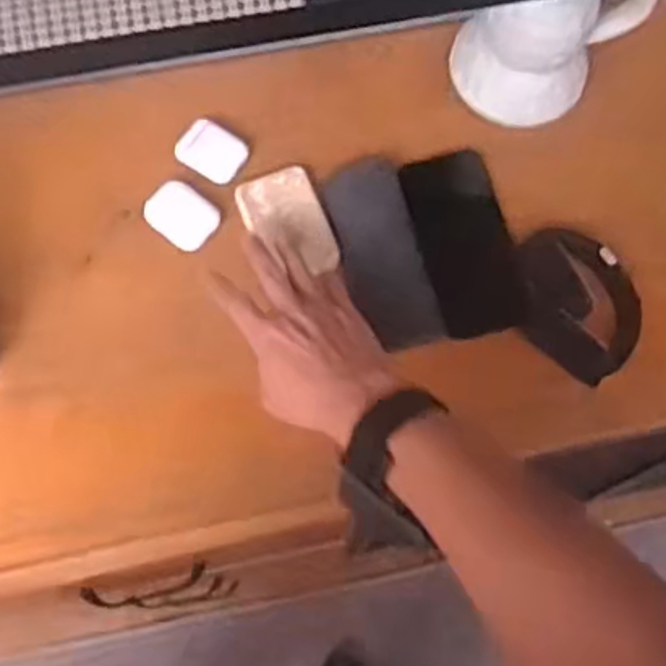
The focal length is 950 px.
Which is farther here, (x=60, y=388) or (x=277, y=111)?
(x=277, y=111)

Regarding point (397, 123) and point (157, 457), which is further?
point (397, 123)

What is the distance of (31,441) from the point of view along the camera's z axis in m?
0.762

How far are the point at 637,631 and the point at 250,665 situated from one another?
48.20 inches

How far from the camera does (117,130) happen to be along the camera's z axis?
83.7cm

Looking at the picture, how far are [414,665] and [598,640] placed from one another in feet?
3.734

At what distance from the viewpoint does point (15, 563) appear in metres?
0.750

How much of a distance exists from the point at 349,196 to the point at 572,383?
0.808ft

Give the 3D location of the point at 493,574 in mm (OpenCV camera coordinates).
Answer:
(82, 123, 487)

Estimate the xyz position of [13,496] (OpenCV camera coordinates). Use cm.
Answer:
(-25.0, 12.8, 75.4)

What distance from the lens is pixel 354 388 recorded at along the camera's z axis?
59.5cm

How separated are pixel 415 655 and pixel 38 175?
1.017 m

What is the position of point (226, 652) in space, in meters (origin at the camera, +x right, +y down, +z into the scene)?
(-0.171, 0.512, 1.555)

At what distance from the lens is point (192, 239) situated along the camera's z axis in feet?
2.584

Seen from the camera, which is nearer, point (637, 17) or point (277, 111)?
point (637, 17)

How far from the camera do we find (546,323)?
2.585ft

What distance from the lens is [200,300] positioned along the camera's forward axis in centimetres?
77.8

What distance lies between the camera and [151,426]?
0.761 metres

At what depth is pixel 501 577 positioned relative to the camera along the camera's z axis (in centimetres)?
48.4

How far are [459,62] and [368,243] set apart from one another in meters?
0.186

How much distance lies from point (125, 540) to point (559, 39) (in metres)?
0.516
